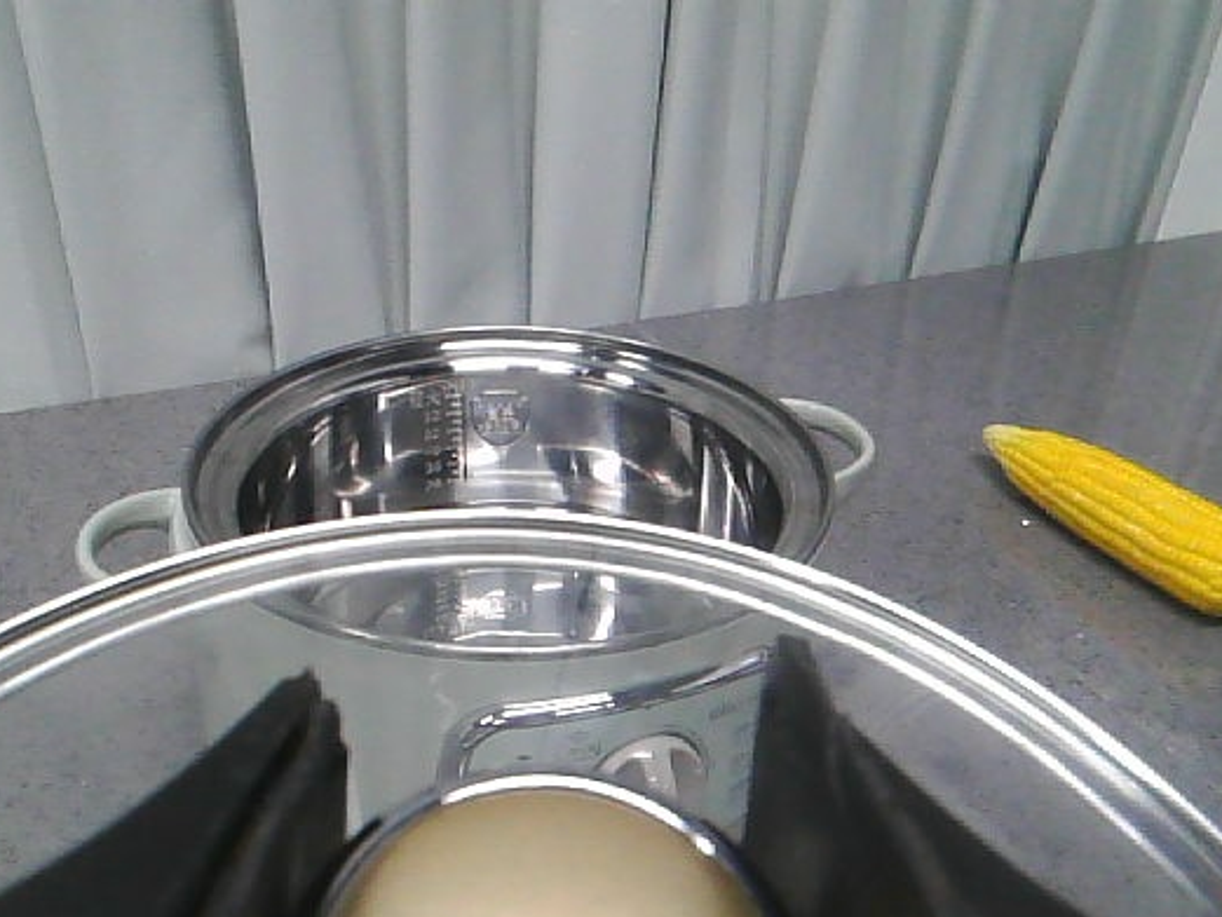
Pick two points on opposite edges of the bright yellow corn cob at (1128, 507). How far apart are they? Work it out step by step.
True size ≈ 5.0 cm
Edge pixels: (1103, 551), (1150, 469)
Size in the image = √((1150 - 1103)² + (551 - 469)²) = 95 px
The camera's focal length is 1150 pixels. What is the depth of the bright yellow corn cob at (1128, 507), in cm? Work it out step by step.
Distance = focal length × true size / size in the image = 1150 × 5.0 / 95 = 60.5 cm
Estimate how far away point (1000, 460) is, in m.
0.683
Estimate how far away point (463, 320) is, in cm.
83.4
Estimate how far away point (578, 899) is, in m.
0.097
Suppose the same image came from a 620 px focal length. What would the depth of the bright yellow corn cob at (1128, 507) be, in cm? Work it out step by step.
Distance = focal length × true size / size in the image = 620 × 5.0 / 95 = 32.6 cm
